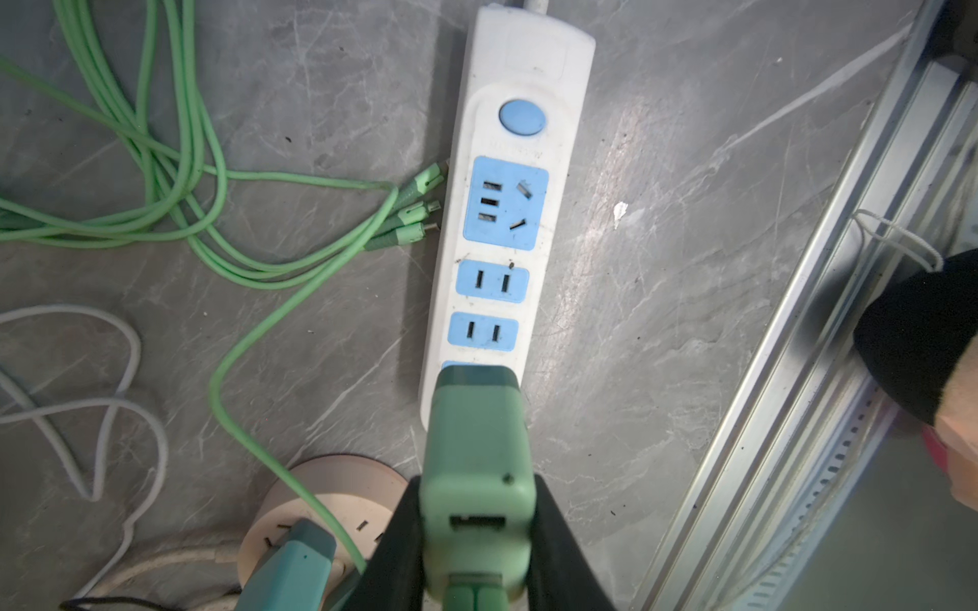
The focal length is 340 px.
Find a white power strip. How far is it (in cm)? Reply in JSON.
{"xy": [527, 56], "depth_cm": 13.7}
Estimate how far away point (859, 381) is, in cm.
23.8
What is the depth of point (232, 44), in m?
0.15
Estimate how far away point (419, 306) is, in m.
0.19
